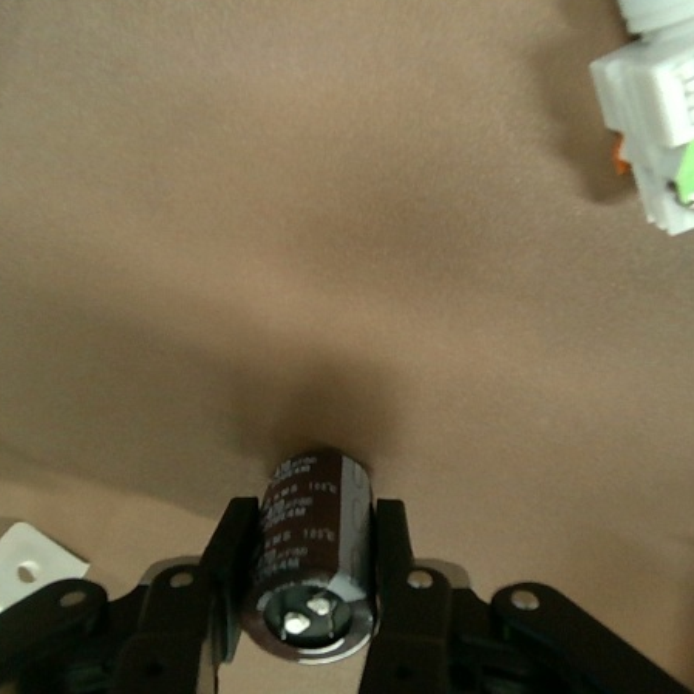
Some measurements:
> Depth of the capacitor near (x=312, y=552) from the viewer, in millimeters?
From the lens, the capacitor near (x=312, y=552) is about 127 millimeters away.
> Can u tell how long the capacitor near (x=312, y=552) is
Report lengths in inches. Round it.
The object referred to as the capacitor near (x=312, y=552) is roughly 2 inches long.
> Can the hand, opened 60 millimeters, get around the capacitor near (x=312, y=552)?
Yes.
